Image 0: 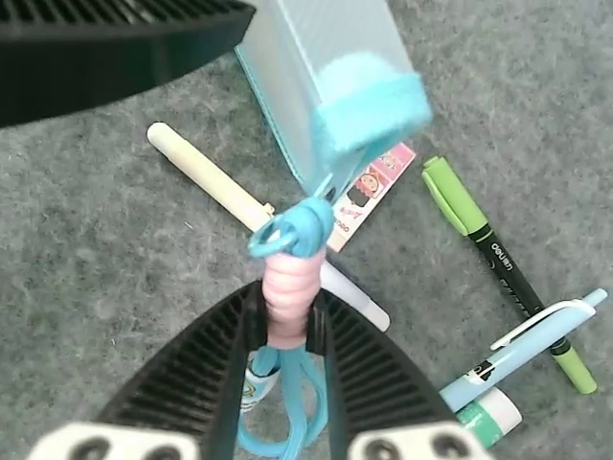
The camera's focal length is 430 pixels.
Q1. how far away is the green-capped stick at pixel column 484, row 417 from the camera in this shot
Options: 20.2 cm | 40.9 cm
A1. 20.2 cm

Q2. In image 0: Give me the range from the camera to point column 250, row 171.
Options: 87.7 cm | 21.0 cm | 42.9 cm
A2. 21.0 cm

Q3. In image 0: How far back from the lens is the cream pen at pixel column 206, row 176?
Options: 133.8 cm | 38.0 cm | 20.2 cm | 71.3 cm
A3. 20.2 cm

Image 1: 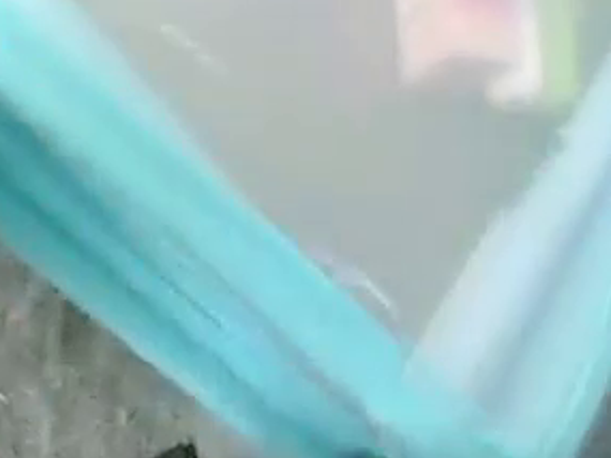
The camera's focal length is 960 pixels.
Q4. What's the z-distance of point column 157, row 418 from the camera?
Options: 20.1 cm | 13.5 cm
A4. 20.1 cm

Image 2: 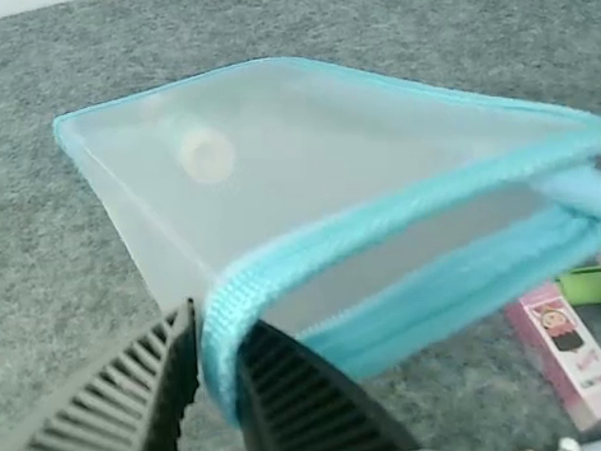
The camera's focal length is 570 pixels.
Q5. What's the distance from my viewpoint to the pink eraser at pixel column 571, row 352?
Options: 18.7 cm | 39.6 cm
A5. 18.7 cm

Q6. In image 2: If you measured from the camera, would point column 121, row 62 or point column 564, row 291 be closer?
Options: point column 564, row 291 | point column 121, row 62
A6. point column 564, row 291

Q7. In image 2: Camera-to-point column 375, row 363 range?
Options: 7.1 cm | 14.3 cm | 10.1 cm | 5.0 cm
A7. 14.3 cm

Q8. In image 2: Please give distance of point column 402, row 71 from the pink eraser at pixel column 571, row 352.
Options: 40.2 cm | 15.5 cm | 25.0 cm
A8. 15.5 cm

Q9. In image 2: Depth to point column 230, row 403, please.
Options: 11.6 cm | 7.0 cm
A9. 11.6 cm

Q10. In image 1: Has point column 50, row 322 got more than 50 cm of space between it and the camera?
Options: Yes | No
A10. No

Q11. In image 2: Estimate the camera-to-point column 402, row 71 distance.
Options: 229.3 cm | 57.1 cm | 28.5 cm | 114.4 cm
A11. 28.5 cm

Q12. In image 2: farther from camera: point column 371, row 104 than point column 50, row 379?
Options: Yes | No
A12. Yes

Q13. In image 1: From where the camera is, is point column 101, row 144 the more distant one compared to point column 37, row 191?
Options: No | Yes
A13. No

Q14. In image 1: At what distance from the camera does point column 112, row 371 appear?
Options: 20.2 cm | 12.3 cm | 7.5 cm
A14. 20.2 cm

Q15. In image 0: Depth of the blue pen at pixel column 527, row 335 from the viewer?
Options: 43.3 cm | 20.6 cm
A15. 20.6 cm

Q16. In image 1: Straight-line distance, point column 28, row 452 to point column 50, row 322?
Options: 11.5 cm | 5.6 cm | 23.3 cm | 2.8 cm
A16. 2.8 cm

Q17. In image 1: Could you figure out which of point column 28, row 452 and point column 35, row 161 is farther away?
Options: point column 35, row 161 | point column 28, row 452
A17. point column 28, row 452

